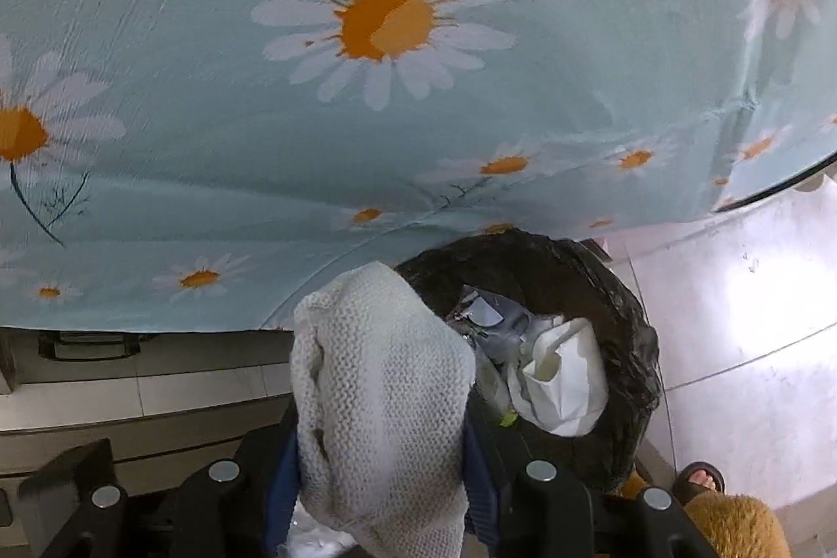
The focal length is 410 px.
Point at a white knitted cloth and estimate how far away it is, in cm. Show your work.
Position in the image: (381, 375)
Edge pixels: (299, 415), (461, 424)
Size in pixels = √((461 - 299)² + (424 - 415)²) = 162 px
Real size ≈ 4.1 cm
Depth = focal length × real size / size in pixels = 410 × 4.1 / 162 = 10.4 cm
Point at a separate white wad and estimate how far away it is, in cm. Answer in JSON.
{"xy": [556, 378], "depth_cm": 28.6}
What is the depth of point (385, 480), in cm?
9.4
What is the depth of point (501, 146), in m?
0.14
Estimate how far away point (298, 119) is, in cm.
10.4
